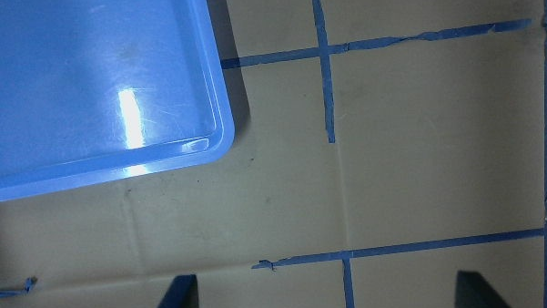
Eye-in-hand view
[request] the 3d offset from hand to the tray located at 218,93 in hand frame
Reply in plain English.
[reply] 8.9 centimeters left, 6.4 centimeters up and 28.3 centimeters forward from the fingertips.
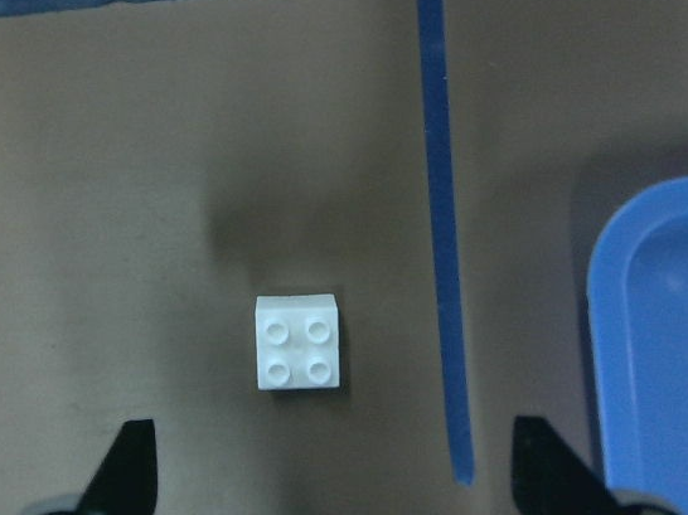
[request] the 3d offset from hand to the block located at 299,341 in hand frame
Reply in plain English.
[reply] 1.0 centimeters left, 0.0 centimeters up and 6.8 centimeters forward from the fingertips.
